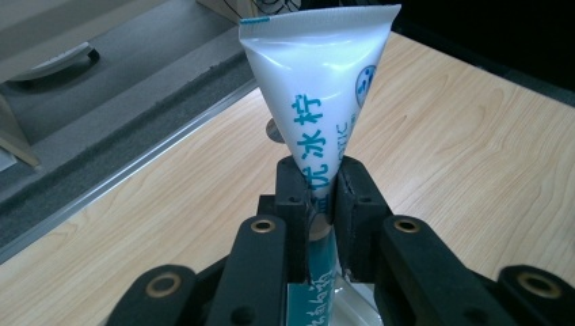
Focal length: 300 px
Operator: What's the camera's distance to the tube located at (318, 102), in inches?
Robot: 3.2
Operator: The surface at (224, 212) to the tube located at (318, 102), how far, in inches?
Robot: 9.8
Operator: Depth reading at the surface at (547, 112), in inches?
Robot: 13.4
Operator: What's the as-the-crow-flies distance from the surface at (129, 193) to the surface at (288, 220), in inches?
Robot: 12.3
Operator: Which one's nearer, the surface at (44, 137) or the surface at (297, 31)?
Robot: surface at (297, 31)
